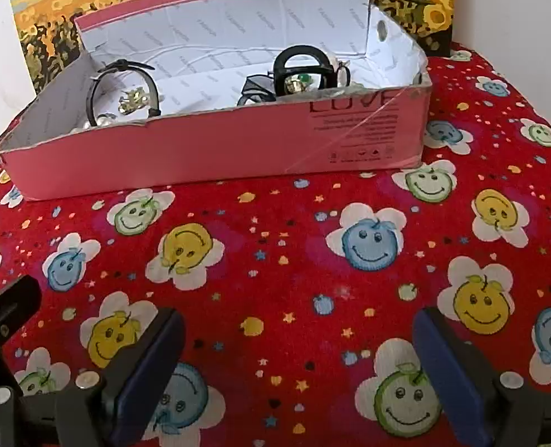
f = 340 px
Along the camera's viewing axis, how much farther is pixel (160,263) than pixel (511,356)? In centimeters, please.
5.3 centimetres
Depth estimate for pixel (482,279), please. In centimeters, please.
13.2 centimetres
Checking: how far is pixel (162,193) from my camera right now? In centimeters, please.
19.1 centimetres
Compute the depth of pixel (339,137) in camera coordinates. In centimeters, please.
16.6 centimetres
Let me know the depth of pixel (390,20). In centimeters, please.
21.8 centimetres
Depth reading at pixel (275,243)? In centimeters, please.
16.0 centimetres
